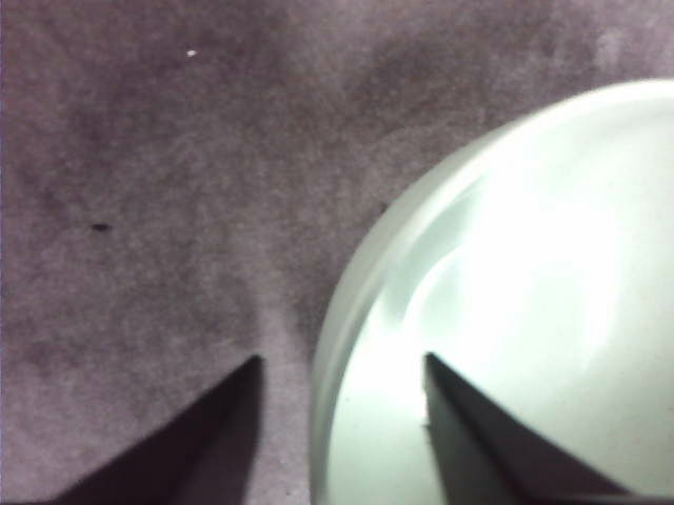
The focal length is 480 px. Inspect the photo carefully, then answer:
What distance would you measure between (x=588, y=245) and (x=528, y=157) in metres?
0.045

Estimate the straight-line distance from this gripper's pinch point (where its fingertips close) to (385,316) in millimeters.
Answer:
17

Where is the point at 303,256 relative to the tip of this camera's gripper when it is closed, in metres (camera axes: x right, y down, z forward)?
(-0.013, -0.029, 0.012)

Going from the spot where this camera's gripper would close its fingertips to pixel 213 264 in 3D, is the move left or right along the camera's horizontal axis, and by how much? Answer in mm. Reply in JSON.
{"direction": "left", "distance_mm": 36}

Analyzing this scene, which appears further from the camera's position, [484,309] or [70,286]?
[484,309]

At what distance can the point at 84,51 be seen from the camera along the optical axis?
11.1 centimetres

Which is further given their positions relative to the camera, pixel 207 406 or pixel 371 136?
pixel 371 136

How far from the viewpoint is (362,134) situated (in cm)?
13.2

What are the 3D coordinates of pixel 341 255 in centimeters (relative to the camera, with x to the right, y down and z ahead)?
(-0.1, 0.1, 13.8)

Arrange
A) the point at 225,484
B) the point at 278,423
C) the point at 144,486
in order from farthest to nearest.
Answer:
the point at 278,423 > the point at 225,484 > the point at 144,486

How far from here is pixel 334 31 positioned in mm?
125

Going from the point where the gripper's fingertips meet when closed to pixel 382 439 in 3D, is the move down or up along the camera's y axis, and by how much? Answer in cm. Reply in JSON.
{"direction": "down", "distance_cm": 2.0}

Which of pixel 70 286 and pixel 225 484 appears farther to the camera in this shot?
pixel 70 286

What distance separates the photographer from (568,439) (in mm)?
148

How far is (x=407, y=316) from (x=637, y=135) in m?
0.071

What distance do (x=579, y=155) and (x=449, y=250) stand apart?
40 mm

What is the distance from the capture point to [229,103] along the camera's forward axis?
0.122 meters

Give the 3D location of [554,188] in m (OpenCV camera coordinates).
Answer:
(0.055, -0.017, 0.125)

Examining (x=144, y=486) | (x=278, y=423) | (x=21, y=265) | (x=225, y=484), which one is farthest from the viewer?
(x=278, y=423)

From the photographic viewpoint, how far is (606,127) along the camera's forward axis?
100 mm

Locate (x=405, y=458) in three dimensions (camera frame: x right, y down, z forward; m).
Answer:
(0.016, 0.056, 0.130)

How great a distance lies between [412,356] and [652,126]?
0.272ft

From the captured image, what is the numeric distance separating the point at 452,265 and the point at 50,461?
0.398ft

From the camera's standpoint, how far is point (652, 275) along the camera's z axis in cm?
14.0

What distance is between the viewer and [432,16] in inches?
5.15

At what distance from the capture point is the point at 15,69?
4.26 inches

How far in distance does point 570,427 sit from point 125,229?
0.141 metres
